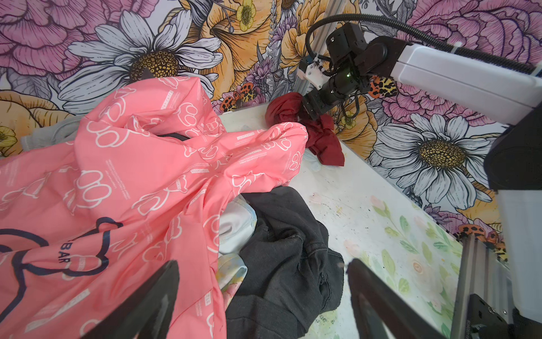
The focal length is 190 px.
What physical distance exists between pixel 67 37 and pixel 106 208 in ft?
0.982

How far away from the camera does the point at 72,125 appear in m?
0.336

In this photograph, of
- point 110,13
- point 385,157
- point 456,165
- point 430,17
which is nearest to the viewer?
point 110,13

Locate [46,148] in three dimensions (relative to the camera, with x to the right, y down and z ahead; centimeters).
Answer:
(-32.3, -2.1, 28.1)

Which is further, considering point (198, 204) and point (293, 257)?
point (293, 257)

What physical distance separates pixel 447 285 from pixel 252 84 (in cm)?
71.9

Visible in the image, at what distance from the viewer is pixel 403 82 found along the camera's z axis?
0.336m

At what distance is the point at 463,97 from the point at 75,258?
52.2 centimetres

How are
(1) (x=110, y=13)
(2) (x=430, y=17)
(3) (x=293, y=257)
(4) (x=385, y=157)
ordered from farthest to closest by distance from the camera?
1. (4) (x=385, y=157)
2. (2) (x=430, y=17)
3. (1) (x=110, y=13)
4. (3) (x=293, y=257)

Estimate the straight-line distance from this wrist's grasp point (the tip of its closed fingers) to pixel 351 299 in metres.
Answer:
0.046

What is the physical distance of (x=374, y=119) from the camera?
668 millimetres

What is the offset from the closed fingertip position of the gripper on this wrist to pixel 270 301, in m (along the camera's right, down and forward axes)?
(0.010, 0.128, 0.170)

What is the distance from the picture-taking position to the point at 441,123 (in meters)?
0.543

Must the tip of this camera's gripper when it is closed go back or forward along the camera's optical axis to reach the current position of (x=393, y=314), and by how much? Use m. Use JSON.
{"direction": "back", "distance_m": 0.028}

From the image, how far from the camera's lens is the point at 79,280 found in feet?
0.574

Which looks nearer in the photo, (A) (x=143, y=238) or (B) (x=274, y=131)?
(A) (x=143, y=238)

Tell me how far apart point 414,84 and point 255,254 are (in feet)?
1.214

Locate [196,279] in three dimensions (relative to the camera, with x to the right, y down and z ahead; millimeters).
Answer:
(-67, 106, 186)

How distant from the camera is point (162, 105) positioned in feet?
0.966

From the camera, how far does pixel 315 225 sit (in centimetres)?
34.8

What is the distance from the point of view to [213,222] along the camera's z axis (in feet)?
0.693

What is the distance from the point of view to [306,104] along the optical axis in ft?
1.688

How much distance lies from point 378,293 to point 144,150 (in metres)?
0.265

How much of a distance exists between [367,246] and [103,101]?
559 mm

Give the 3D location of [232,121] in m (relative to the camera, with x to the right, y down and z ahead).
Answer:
(-0.100, -0.123, 0.595)

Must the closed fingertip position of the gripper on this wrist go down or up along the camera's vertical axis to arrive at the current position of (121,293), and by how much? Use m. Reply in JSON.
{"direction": "down", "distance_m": 0.065}

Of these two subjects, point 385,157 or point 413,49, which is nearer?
point 413,49
